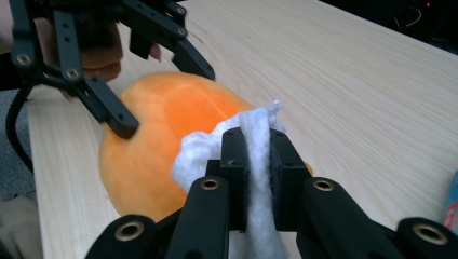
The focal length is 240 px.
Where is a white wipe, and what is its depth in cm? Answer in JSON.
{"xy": [258, 244], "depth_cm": 7.5}
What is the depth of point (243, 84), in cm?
32.4
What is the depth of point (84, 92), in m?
0.137
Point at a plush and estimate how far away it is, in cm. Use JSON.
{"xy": [178, 104], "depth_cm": 12.2}
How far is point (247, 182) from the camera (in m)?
0.083
